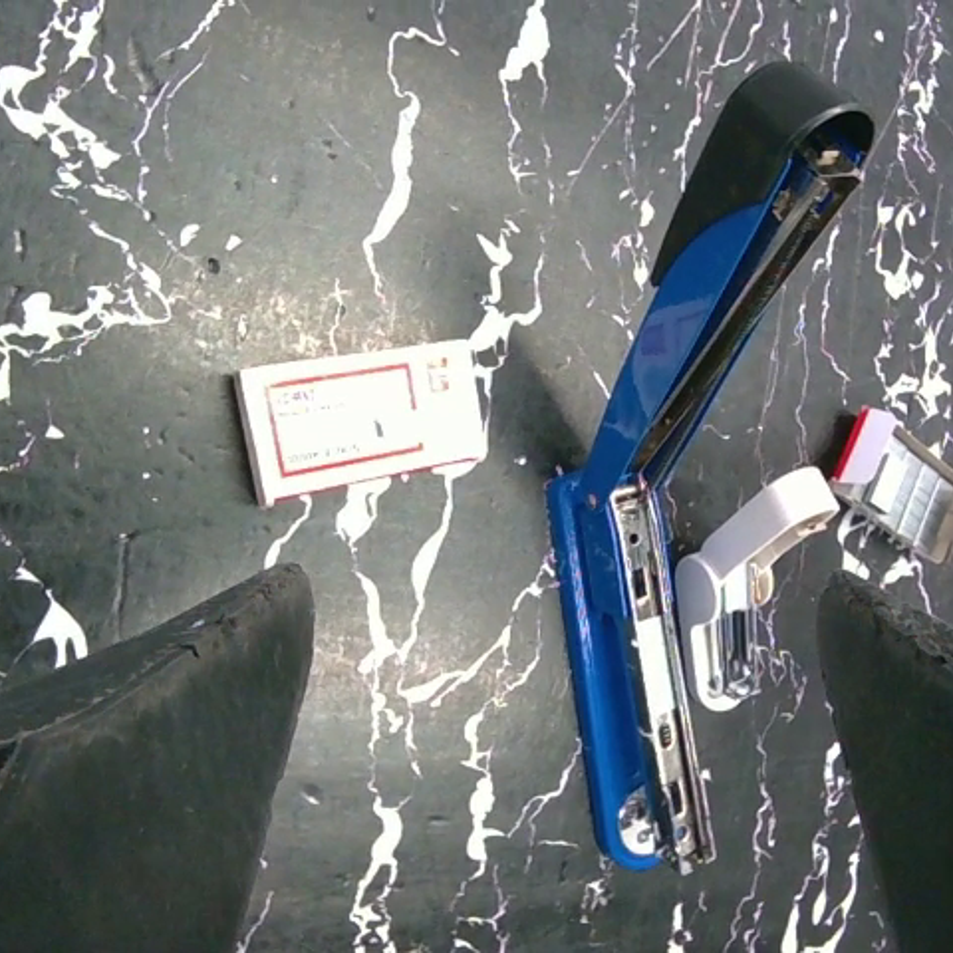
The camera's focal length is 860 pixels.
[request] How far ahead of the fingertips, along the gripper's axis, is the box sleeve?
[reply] The box sleeve is 92mm ahead.
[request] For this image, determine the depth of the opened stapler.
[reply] Close to 225mm.
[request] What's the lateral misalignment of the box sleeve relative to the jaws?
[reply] Just about 60mm left.
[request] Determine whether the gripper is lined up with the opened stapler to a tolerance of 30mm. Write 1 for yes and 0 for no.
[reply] 0
